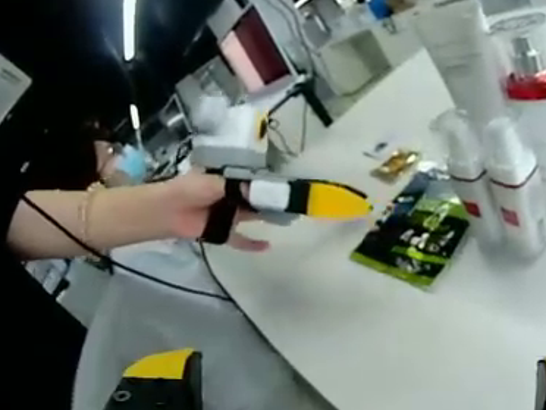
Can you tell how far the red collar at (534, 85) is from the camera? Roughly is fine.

The red collar at (534, 85) is at a depth of 12 cm.

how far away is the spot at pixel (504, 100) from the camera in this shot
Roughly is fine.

The spot at pixel (504, 100) has a depth from the camera of 15 cm.

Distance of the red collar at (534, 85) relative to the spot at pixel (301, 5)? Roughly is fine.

The 3D distance between the spot at pixel (301, 5) and the red collar at (534, 85) comes to 542 cm.

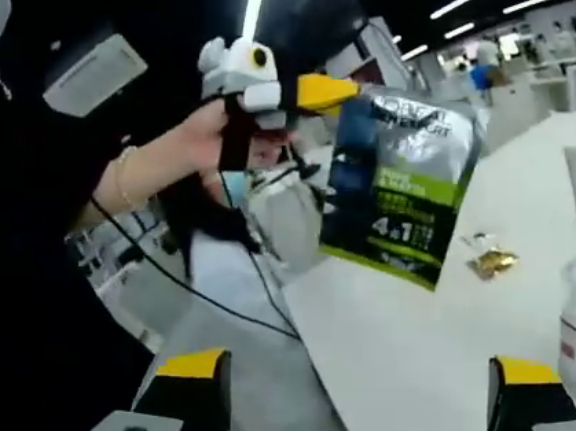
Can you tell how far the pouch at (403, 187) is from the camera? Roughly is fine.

The pouch at (403, 187) is at a depth of 19 cm.

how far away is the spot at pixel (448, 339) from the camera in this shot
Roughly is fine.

The spot at pixel (448, 339) has a depth from the camera of 26 cm.

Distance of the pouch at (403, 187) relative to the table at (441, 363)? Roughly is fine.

The 3D distance between the table at (441, 363) and the pouch at (403, 187) comes to 20 cm.

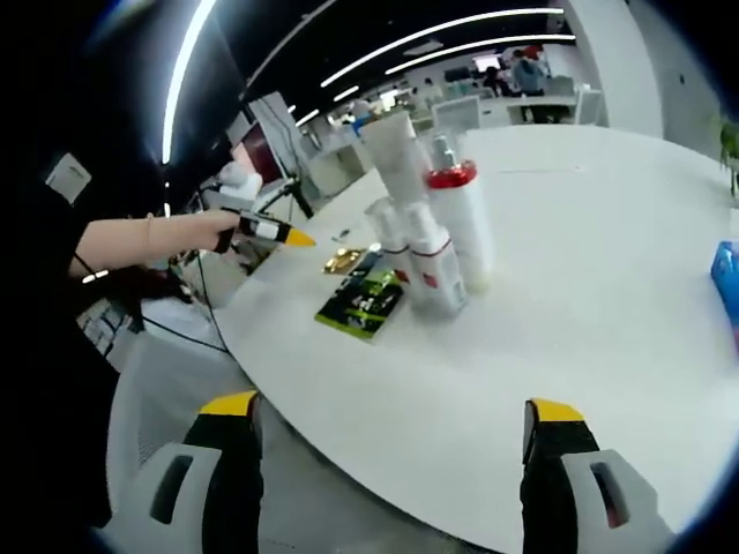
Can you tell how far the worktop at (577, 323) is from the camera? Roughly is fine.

The worktop at (577, 323) is at a depth of 17 cm.

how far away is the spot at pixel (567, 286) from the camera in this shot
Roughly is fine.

The spot at pixel (567, 286) has a depth from the camera of 20 cm.

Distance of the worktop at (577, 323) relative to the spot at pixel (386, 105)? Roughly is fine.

The 3D distance between the spot at pixel (386, 105) and the worktop at (577, 323) comes to 517 cm.

